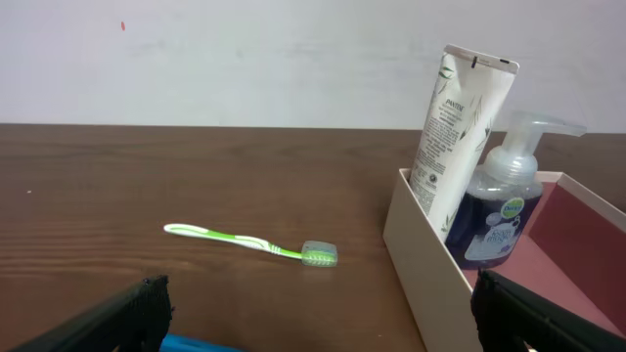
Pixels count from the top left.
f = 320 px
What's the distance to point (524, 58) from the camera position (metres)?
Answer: Depth: 0.602 m.
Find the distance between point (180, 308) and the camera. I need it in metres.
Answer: Close to 0.272 m.
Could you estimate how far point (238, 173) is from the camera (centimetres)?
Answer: Approximately 46.3 cm.
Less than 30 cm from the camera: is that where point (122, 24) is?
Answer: No.
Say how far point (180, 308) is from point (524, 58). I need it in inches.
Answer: Approximately 27.6 in.
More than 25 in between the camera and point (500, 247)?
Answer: No.
